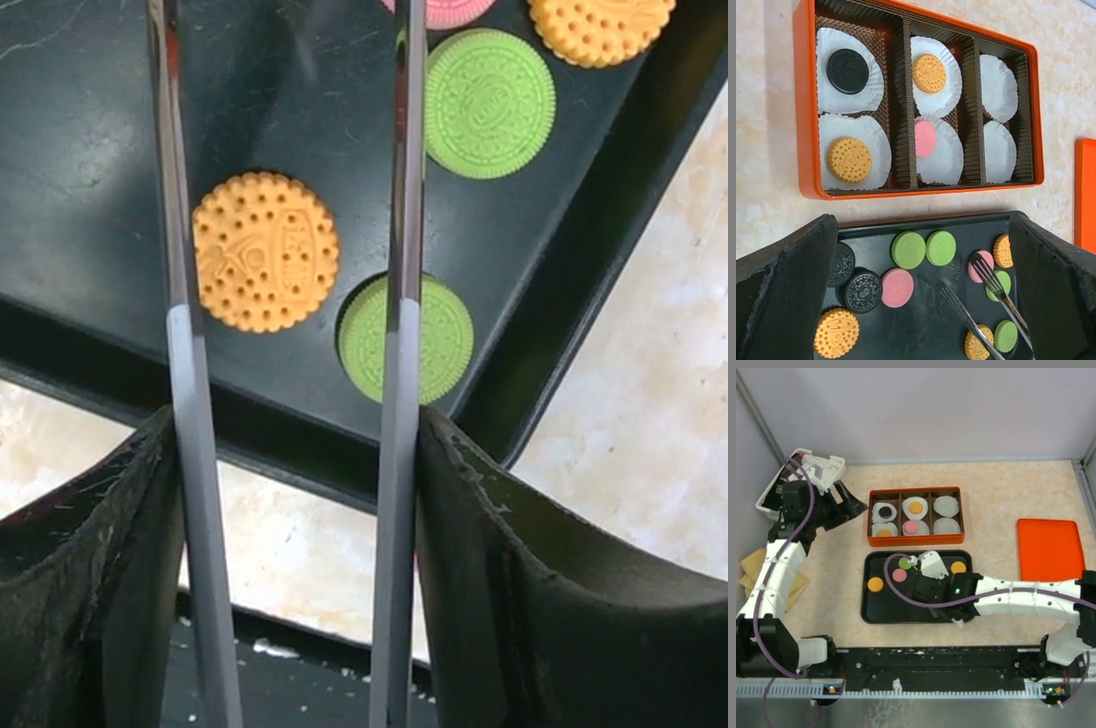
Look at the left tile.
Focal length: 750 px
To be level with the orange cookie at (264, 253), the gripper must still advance 0.080 m.
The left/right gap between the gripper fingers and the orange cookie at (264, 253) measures 0.013 m left.
